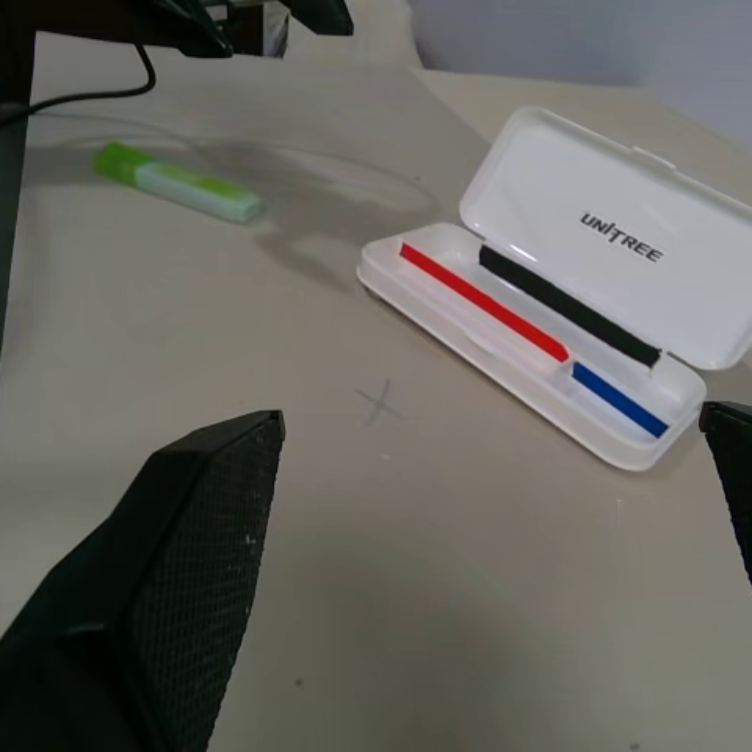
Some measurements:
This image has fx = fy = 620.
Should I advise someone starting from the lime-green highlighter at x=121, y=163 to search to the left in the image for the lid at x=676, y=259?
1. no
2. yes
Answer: 1
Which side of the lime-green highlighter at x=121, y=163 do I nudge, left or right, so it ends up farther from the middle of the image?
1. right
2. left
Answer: 1
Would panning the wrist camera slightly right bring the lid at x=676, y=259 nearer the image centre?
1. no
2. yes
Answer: 2
